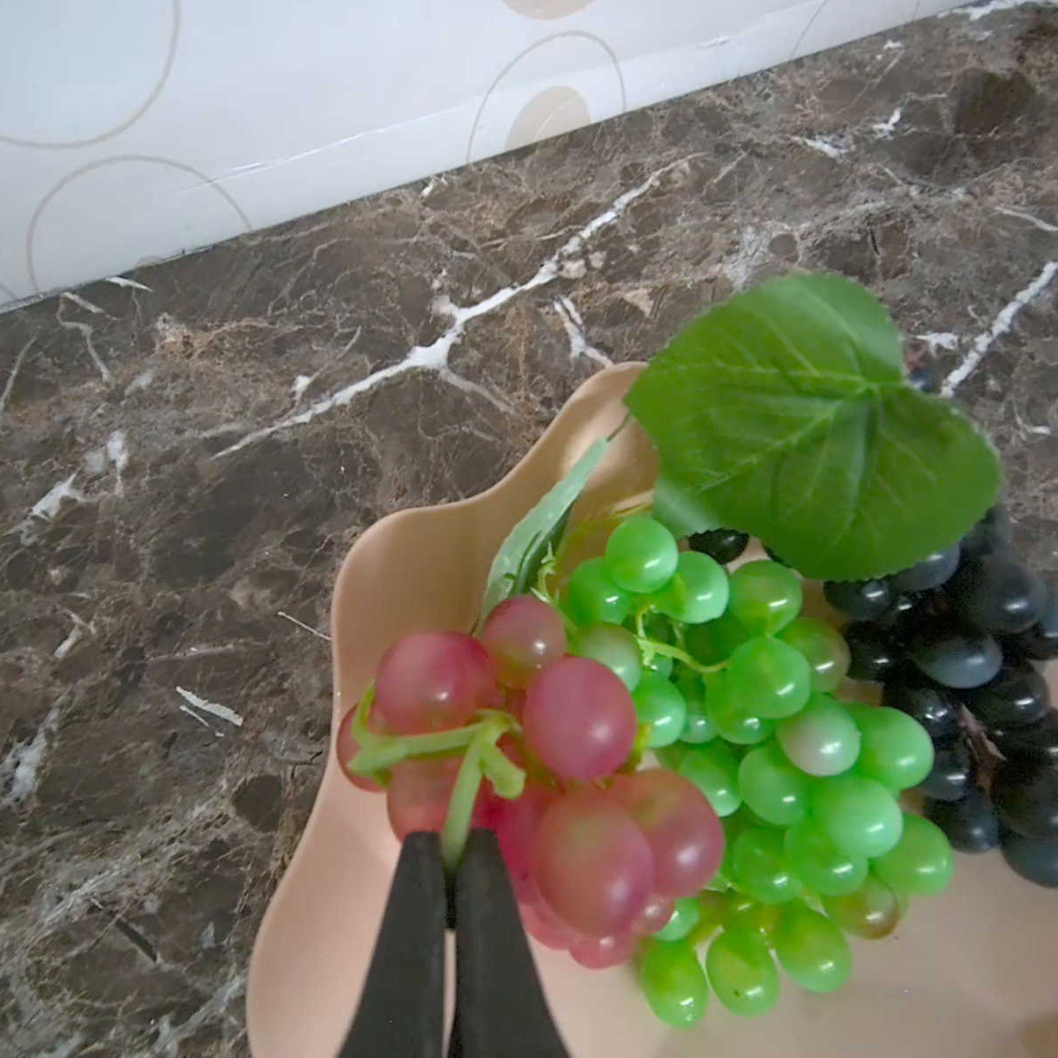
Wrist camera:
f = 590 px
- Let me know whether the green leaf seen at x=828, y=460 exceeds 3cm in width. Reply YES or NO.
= YES
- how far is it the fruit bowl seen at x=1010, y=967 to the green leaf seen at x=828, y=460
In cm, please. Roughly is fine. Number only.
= 15
